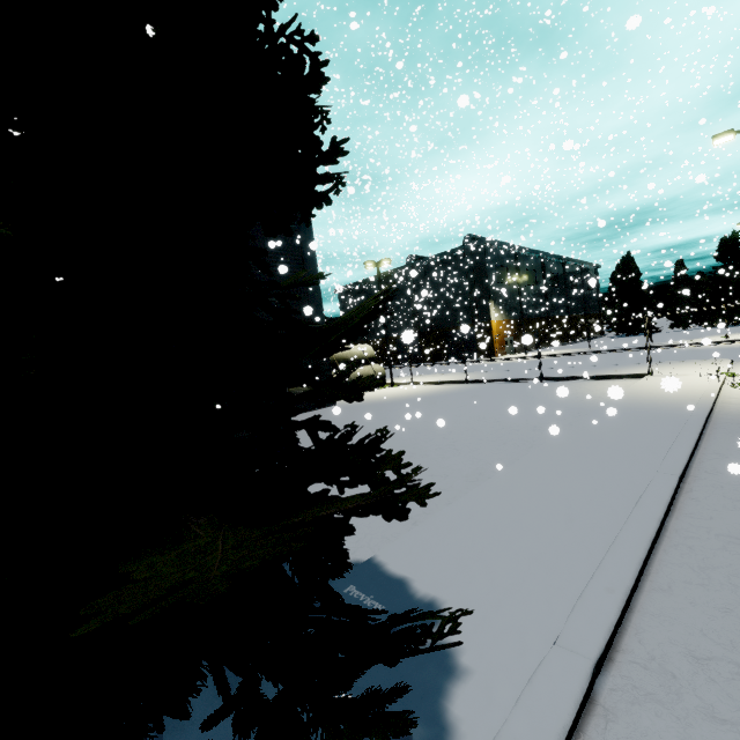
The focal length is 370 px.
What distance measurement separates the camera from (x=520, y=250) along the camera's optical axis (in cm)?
5531

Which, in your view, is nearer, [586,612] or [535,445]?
[586,612]

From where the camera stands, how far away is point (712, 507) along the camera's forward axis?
571 cm

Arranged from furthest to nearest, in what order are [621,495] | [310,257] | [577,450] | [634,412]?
1. [310,257]
2. [634,412]
3. [577,450]
4. [621,495]

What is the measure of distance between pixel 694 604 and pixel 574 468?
3791 millimetres

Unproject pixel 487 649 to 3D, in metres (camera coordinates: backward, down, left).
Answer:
(-3.45, 2.60, -1.09)

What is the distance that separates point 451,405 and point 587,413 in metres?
6.23

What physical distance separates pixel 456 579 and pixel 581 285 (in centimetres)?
8595

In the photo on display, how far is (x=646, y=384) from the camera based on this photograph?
1591cm

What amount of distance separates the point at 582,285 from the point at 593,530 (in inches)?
3327

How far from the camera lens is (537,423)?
12.2m

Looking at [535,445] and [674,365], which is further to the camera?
[674,365]

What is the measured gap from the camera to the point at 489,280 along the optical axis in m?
49.4

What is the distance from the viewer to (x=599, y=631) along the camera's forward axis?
345 cm

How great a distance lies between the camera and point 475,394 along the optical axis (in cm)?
2014

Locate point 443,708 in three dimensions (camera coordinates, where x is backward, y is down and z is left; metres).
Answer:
(-2.95, 2.69, -0.58)

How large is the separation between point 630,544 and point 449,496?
10.4 feet

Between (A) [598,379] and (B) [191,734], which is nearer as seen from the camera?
(B) [191,734]

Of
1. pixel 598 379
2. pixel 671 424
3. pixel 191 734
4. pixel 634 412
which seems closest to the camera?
pixel 191 734

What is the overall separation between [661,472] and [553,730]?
581 centimetres

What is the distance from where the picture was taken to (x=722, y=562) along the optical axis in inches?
175

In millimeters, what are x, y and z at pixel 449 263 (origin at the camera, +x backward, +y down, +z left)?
(-53312, -15411, -11412)

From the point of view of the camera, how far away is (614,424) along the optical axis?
1040 centimetres
